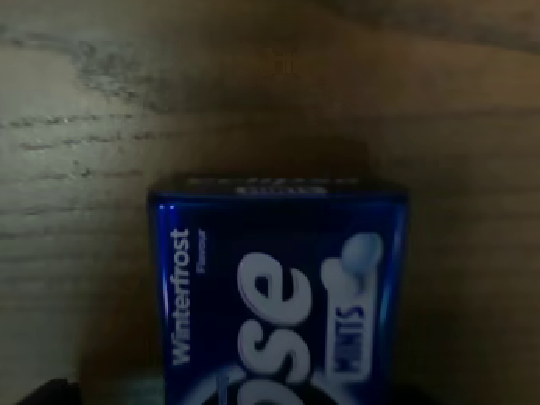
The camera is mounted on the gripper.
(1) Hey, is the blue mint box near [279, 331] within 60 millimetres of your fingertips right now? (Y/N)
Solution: Y
